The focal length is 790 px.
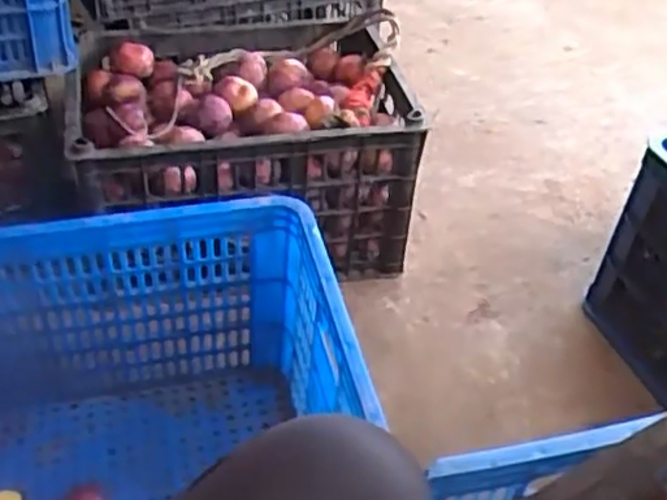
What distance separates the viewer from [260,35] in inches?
50.93

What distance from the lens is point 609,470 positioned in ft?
1.711

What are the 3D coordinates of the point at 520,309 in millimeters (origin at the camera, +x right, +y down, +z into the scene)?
(295, 94, 1269)

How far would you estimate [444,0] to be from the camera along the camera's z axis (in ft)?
7.792

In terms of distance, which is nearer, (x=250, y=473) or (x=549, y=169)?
(x=250, y=473)

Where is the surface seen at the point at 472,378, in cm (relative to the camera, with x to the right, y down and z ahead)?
(20.0, 18.6, 116.0)

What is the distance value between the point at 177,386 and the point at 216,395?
0.054 meters

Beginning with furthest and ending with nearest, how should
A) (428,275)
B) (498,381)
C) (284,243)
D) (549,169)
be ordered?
(549,169)
(428,275)
(498,381)
(284,243)

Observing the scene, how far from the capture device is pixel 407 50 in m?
1.874

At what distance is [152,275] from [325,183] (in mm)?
307

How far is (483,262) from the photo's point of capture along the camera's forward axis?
1342 mm

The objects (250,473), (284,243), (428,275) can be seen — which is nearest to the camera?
(250,473)

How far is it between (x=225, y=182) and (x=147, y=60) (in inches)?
10.10

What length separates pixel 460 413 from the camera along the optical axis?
1.131 meters

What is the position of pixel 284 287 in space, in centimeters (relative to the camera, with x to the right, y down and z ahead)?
(-6.1, 4.6, 96.8)

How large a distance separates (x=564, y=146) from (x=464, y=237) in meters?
0.666

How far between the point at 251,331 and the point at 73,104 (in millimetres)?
392

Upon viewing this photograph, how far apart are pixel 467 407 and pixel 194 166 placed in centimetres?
51.0

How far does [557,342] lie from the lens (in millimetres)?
1228

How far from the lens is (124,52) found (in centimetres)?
118.2

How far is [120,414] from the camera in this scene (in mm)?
1031

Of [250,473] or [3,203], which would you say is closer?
[250,473]
